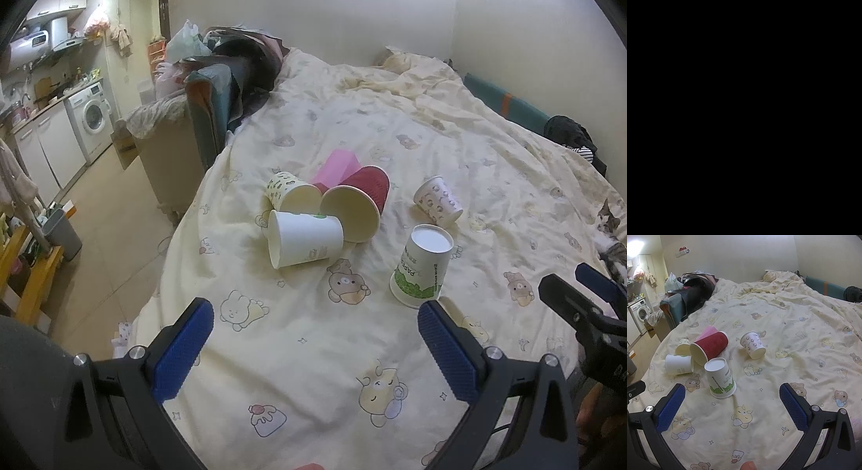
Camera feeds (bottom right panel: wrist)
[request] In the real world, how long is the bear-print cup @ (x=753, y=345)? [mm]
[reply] ~90 mm
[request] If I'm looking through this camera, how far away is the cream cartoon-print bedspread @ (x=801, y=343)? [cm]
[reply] ~36.1 cm
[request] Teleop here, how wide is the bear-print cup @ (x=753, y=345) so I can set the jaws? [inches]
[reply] ~2.2 in
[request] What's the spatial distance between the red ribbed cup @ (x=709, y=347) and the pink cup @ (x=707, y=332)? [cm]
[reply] ~10.5 cm
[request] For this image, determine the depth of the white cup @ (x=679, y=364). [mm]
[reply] ~312 mm
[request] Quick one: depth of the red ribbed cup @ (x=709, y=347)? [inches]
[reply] ~13.4 in
